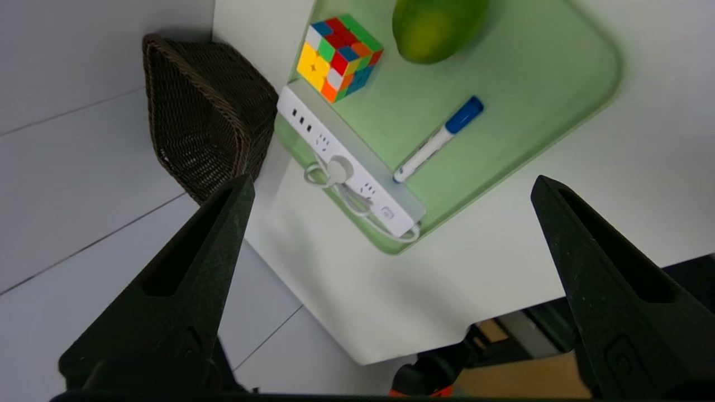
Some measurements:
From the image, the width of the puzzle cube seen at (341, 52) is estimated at 8 centimeters.
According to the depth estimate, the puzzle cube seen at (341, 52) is 34 centimeters from the camera.
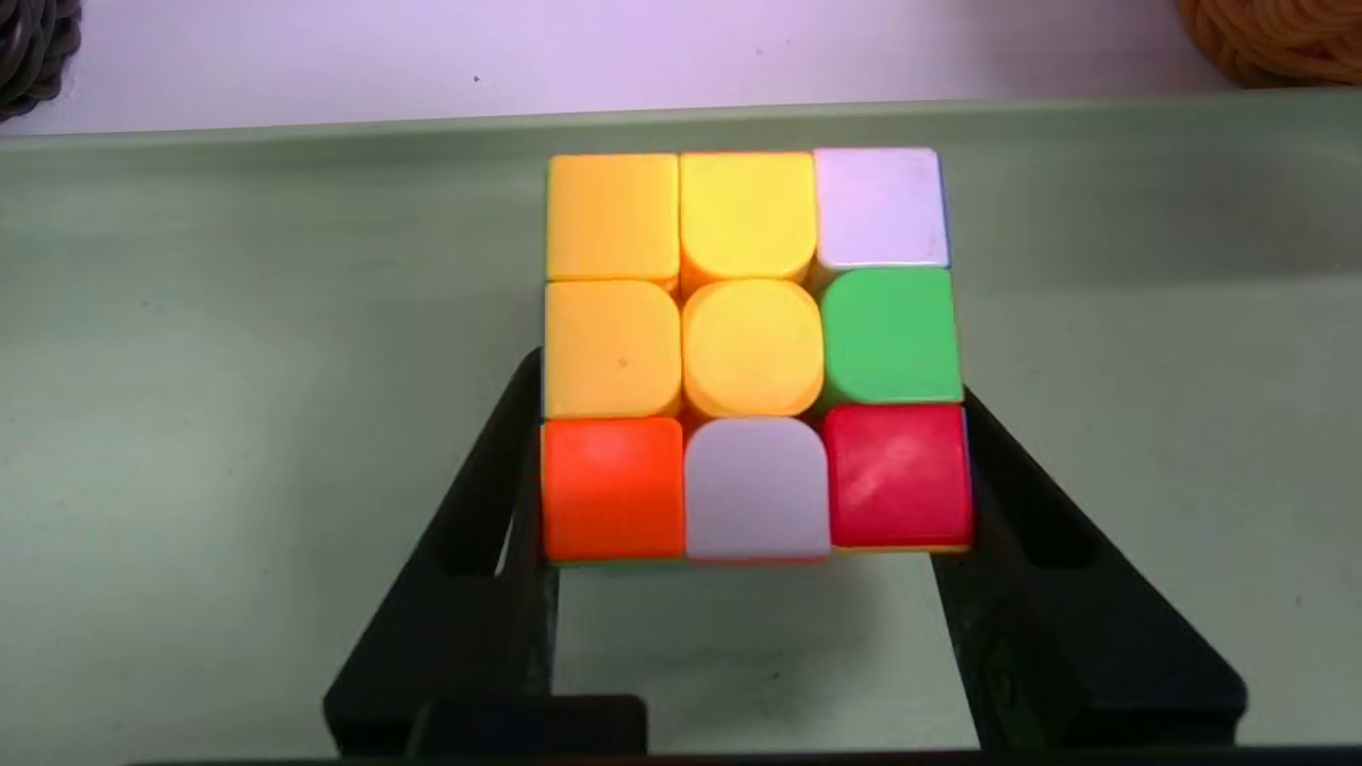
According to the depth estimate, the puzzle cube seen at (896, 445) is 10 centimeters from the camera.
